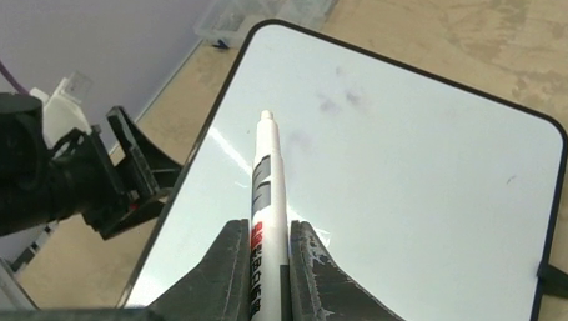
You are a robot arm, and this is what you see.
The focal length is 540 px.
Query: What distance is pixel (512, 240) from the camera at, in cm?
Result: 43.7
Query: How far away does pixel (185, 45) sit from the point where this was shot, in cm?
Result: 90.2
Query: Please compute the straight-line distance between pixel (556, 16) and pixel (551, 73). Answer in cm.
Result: 7.8
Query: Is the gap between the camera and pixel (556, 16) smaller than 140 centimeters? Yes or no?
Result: yes
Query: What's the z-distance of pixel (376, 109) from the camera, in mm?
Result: 470
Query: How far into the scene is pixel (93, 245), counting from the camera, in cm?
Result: 72.6
